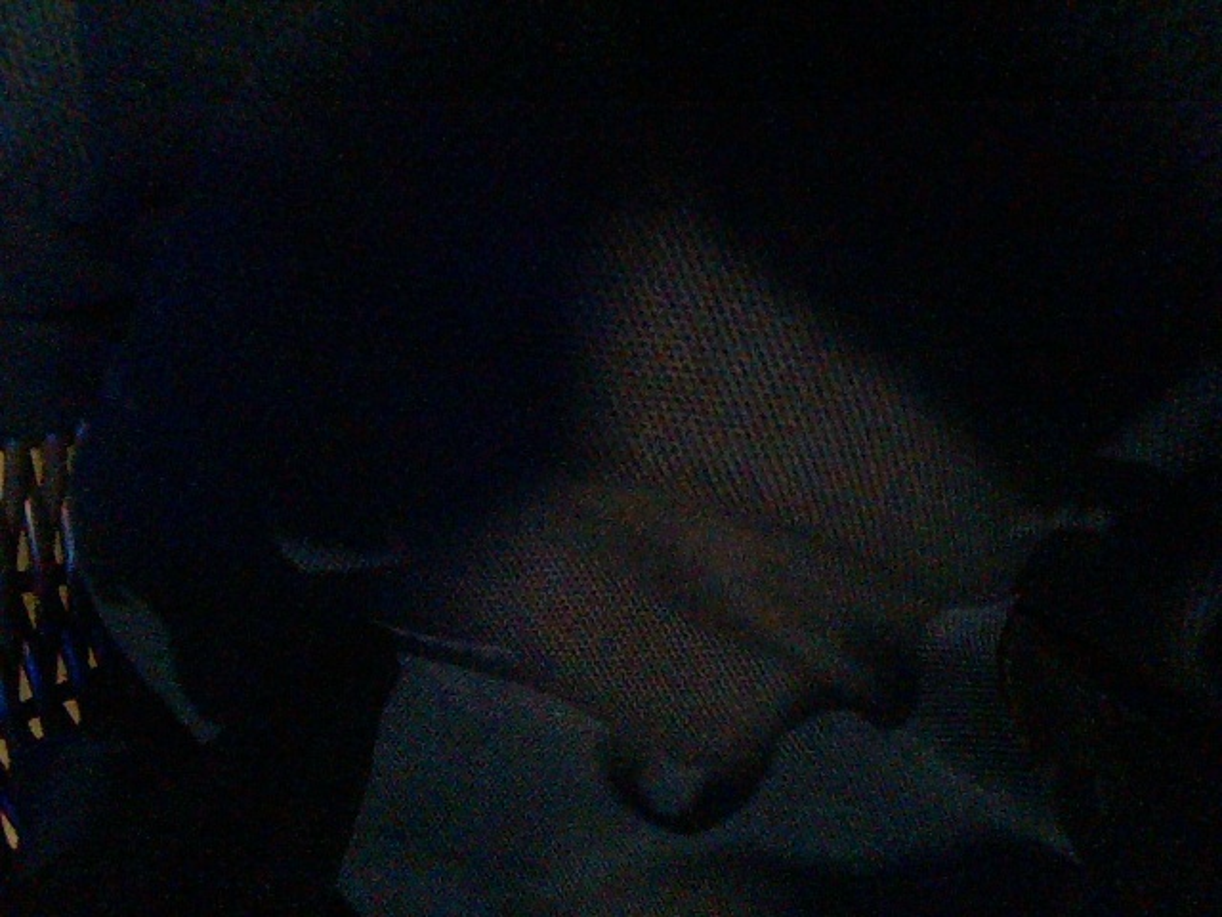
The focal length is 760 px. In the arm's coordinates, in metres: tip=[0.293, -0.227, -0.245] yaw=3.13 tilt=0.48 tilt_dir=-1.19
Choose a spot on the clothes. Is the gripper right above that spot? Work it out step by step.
Clothes: at (728, 440)
Spot straight below the gripper: (671, 638)
Gap right in the image ≈ 0.008 m
Gap up in the image ≈ 0.027 m
Image right, in the arm's axes = (cos(yaw), sin(yaw)) = (cos(3.13), sin(3.13)) = (-1.000, 0.012)
Image up, in the arm's axes = (-sin(yaw), cos(yaw)) = (-0.012, -1.000)
Move = gap right × image right + gap up × image up = 0.008 × (-1.000, 0.012) + 0.027 × (-0.012, -1.000) = (-0.008, -0.027) m
Goal = tip + move = (0.293, -0.227) + (-0.008, -0.027) = (0.285, -0.254) m
Length of the move = √((-0.008)² + (-0.027)²) = 0.028 m
Lined up (within 0.02 m)? 0.028 ≥ 0.02, so no
